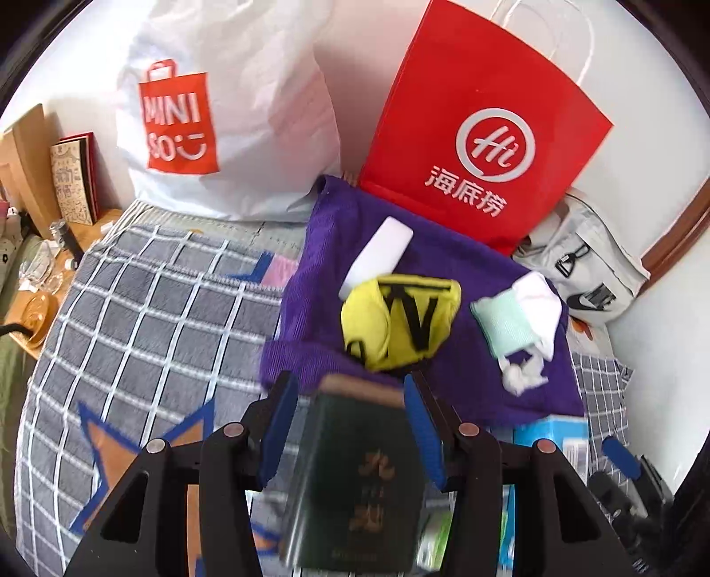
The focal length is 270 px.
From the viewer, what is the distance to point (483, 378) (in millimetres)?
252

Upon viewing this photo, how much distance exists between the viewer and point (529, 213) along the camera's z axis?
0.868 ft

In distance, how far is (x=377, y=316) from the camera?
0.617 ft

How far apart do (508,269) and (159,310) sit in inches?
15.84

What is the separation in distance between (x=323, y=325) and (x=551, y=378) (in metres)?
0.292

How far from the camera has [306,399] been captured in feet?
0.672

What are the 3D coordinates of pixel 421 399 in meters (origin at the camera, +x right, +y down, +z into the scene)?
(0.026, 0.033, 0.094)

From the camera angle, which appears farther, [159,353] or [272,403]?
[159,353]

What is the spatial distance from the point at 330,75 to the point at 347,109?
0.181 feet

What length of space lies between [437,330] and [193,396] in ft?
0.695

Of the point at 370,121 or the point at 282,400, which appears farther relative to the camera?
the point at 370,121

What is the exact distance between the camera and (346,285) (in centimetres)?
22.5

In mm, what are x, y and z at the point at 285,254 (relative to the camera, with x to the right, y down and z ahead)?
(-65, -53, 264)

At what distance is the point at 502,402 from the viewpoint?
241mm

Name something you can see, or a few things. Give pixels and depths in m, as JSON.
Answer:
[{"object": "white oblong block", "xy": [376, 258], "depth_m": 0.221}, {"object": "white MINISO bag", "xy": [222, 111], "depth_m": 0.135}, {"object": "red paper bag", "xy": [483, 133], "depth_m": 0.201}, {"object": "purple towel", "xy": [436, 255], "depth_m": 0.311}, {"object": "dark green box", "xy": [355, 480], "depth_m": 0.128}, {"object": "yellow cloth", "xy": [399, 324], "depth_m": 0.214}]

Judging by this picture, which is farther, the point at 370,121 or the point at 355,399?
the point at 370,121

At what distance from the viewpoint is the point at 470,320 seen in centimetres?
28.6

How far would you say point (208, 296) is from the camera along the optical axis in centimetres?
21.9
